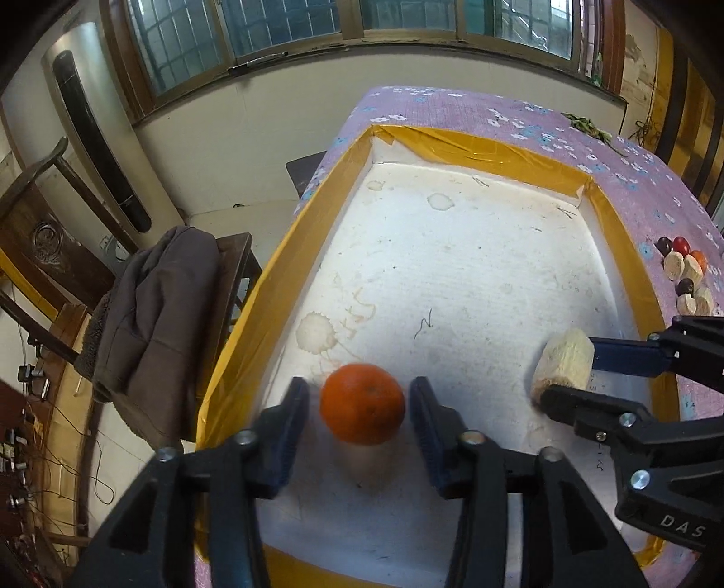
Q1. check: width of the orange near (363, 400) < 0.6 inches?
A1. no

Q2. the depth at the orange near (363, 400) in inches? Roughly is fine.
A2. around 4 inches

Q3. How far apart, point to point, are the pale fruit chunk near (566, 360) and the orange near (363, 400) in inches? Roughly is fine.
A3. around 4 inches

